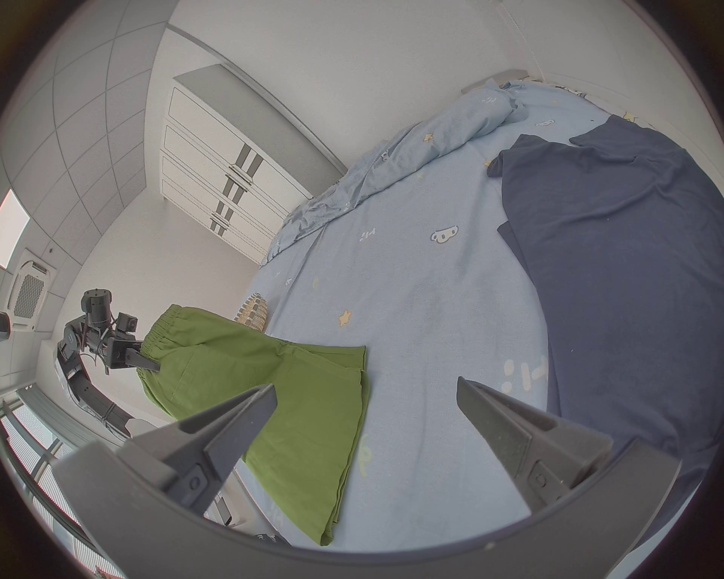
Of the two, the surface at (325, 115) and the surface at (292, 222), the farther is the surface at (325, 115).
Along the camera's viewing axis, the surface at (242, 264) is 2.560 meters out.
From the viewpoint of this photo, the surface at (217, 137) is 1.008 meters away.
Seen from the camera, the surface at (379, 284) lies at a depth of 0.362 meters.
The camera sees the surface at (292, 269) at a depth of 0.783 meters.
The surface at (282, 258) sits 1.023 meters from the camera.
